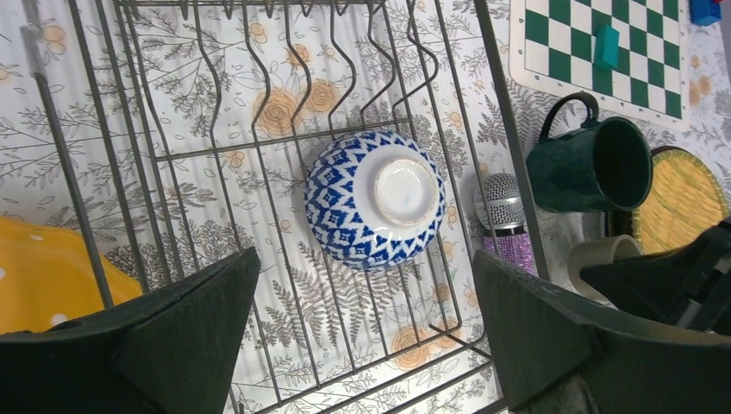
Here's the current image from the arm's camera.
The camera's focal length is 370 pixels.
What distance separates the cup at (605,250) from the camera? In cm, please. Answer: 35.6
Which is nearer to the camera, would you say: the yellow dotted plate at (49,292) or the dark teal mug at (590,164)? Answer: yellow dotted plate
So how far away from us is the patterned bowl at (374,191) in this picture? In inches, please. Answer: 9.8
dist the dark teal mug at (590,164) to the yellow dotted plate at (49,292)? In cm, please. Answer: 42.3
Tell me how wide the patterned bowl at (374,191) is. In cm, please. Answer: 10.5
